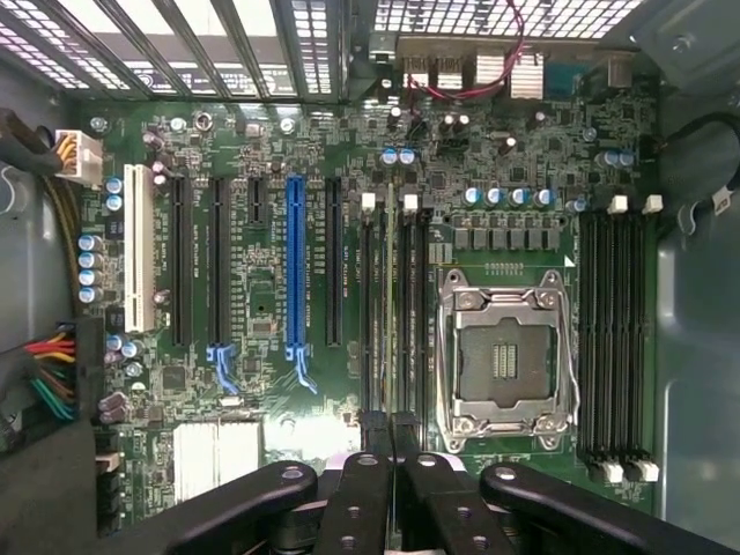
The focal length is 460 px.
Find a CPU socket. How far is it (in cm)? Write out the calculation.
Location: (502, 355)
Edges: (504, 287), (507, 434)
Size in pixels = sqrt((507 - 504)**2 + (434 - 287)**2) = 147 px
Real size ~ 8.2 cm
Depth = focal length * real size / size in pixels = 460 * 8.2 / 147 = 25.7 cm
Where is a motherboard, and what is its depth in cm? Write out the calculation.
Location: (302, 268)
Edges: (86, 310), (654, 295)
Size in pixels = sqrt((654 - 86)**2 + (310 - 295)**2) = 568 px
Real size ~ 31.8 cm
Depth = focal length * real size / size in pixels = 460 * 31.8 / 568 = 25.8 cm
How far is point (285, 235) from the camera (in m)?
0.250
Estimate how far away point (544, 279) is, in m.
0.258
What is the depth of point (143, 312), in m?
0.234
